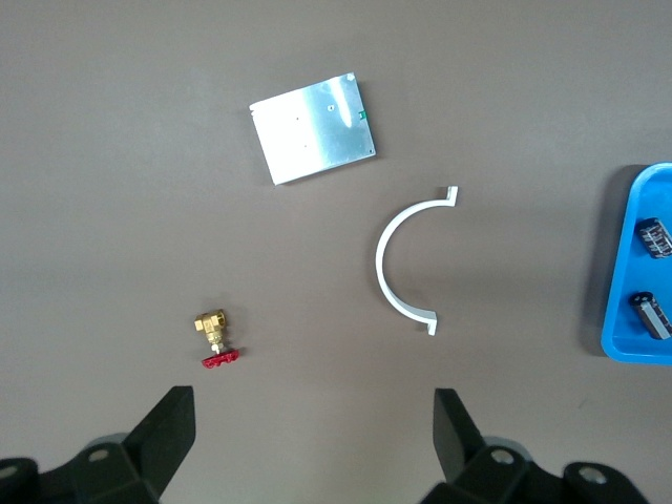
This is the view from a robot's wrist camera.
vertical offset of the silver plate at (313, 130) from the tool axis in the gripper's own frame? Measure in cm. 18.4 up
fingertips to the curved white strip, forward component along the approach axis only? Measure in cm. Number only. 38.1
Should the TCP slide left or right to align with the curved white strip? right
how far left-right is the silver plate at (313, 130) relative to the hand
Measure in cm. 2.1 to the left
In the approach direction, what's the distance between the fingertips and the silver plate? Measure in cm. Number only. 34.1
